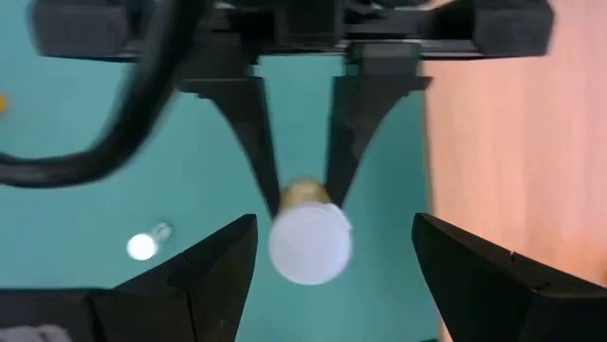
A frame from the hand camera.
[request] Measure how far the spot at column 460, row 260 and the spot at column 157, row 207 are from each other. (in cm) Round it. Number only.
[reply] 35
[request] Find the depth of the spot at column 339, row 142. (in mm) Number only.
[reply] 130
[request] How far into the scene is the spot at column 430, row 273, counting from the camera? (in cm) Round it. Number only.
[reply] 9
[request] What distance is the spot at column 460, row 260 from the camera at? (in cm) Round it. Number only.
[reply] 8
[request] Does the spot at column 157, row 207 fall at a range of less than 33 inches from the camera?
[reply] yes
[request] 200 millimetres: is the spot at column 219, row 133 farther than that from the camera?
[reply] yes
